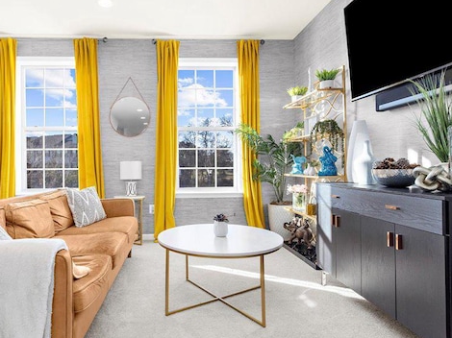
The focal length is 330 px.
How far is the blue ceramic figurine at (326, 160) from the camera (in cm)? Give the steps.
Edges: (328, 146), (327, 176)
Real size ≈ 30.1 cm
Size in pixels = √((328 − 327)² + (176 − 146)²) = 30 px
Depth = focal length × real size ÷ size in pixels = 330 × 30.1 ÷ 30 = 331.1 cm
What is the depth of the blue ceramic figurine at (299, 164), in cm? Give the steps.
Edges: (298, 156), (298, 174)
Real size ≈ 21.7 cm
Size in pixels = 174 − 156 = 18 px
Depth = focal length × real size ÷ size in pixels = 330 × 21.7 ÷ 18 = 397.8 cm
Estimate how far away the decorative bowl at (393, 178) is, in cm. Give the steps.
Edges: (373, 178), (415, 178)
Real size ≈ 25.5 cm
Size in pixels = 415 − 373 = 42 px
Depth = focal length × real size ÷ size in pixels = 330 × 25.5 ÷ 42 = 200.4 cm
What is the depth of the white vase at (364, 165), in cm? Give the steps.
Edges: (365, 140), (364, 185)
Real size ≈ 34.8 cm
Size in pixels = √((365 − 364)² + (185 − 140)²) = 45 px
Depth = focal length × real size ÷ size in pixels = 330 × 34.8 ÷ 45 = 255.2 cm
